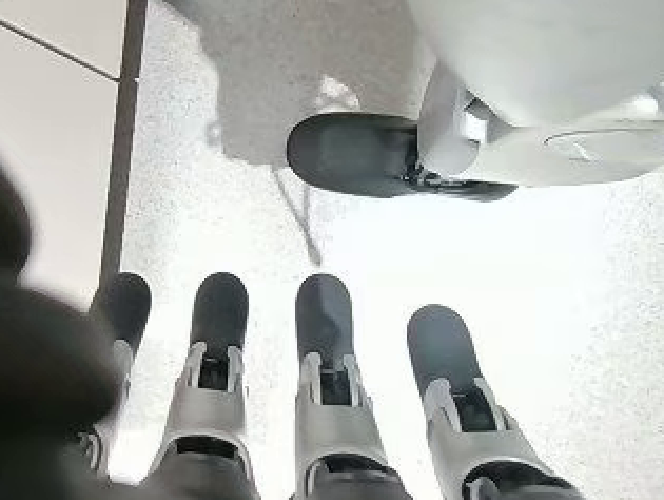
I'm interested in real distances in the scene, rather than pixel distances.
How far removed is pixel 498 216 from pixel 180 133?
286mm

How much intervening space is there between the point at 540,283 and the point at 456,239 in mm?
76

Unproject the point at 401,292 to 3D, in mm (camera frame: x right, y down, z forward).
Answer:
(60, 38, 572)

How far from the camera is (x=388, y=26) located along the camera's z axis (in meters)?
0.565

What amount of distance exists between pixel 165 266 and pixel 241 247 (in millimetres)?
74

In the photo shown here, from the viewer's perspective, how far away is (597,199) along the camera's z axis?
55.2 centimetres

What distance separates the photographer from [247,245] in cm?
57.2

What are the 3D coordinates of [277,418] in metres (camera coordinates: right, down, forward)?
(-0.051, 0.161, 0.585)

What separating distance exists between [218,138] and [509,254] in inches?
10.64

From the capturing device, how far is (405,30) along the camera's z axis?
0.564m

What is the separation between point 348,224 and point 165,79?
0.213 meters

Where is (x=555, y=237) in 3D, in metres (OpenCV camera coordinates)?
(0.179, -0.009, 0.557)

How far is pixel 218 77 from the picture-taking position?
56.7 cm

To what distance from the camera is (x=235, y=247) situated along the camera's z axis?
22.50 inches

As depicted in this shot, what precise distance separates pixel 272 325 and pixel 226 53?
25.0 centimetres

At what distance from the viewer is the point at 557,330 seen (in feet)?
1.834

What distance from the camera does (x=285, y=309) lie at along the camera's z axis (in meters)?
0.576

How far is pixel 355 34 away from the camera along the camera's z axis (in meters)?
0.566
